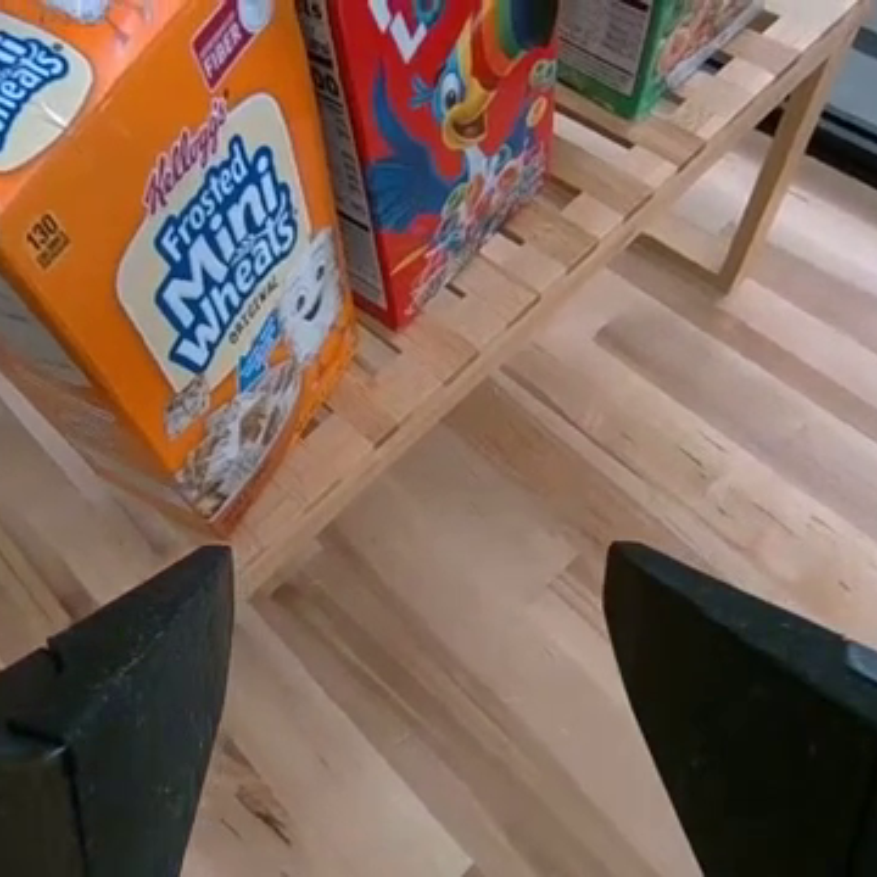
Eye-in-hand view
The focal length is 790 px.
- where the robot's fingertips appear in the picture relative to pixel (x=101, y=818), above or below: above
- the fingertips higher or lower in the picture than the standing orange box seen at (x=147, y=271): lower
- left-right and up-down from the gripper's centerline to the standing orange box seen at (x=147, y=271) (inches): left 2 / up 1
